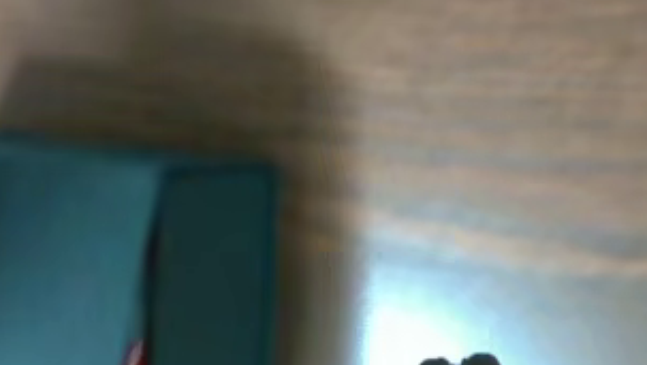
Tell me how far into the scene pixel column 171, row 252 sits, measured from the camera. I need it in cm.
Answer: around 29.8 centimeters
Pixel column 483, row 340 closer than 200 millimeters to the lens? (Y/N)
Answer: N
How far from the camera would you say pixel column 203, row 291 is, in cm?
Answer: around 31.8 centimeters
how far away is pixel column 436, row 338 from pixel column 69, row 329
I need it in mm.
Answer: around 152 millimeters
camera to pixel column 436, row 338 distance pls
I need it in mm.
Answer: around 318 millimeters
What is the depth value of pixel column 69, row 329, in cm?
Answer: around 29.2 centimeters
